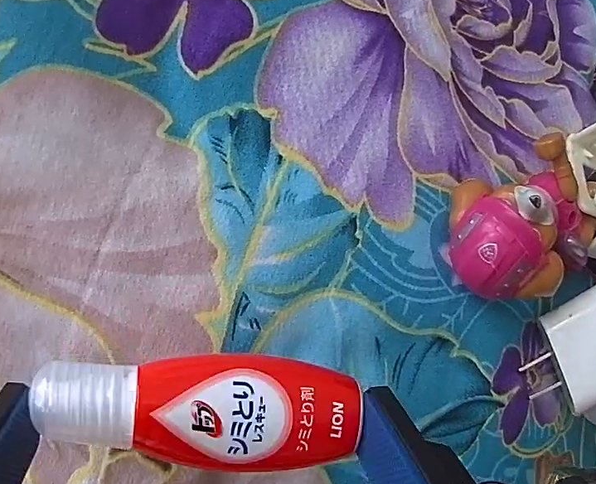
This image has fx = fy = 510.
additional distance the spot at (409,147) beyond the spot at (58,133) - 39 millimetres
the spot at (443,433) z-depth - 174 millimetres
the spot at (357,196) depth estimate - 170 millimetres
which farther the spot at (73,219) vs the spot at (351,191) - The spot at (351,191)
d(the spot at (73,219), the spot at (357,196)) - 92 millimetres
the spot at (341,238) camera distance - 167 millimetres
